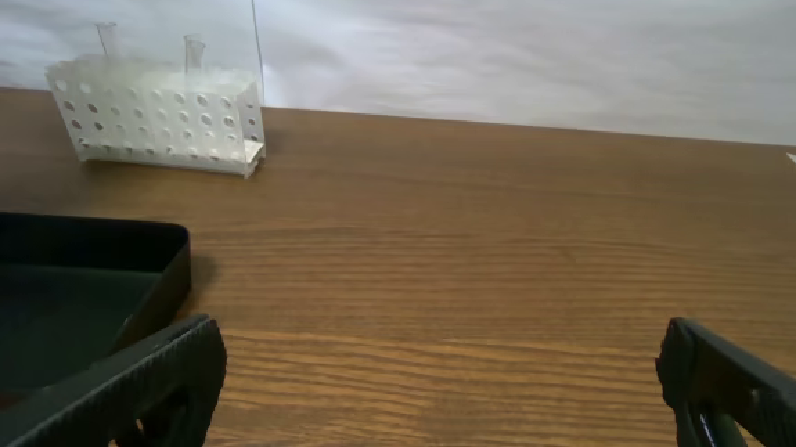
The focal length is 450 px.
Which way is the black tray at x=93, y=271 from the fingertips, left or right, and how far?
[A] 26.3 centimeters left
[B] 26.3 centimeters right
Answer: [A] 26.3 centimeters left
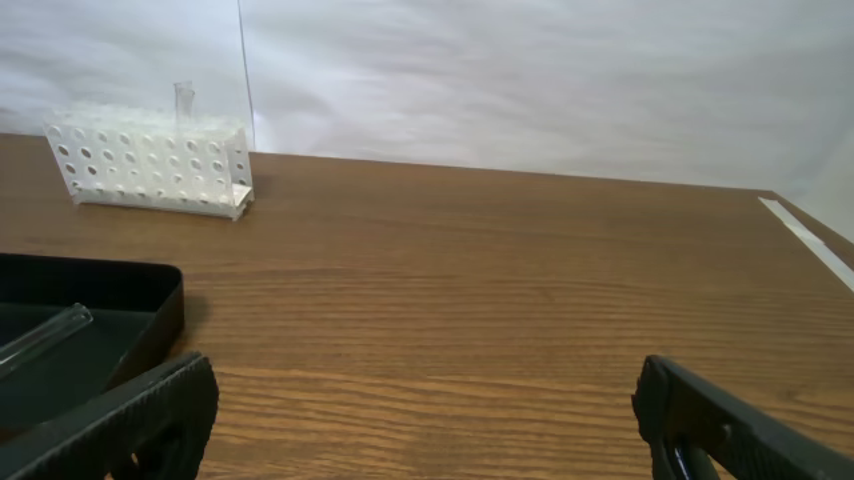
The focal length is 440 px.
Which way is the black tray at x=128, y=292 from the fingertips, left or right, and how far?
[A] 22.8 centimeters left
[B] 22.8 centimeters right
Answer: [A] 22.8 centimeters left
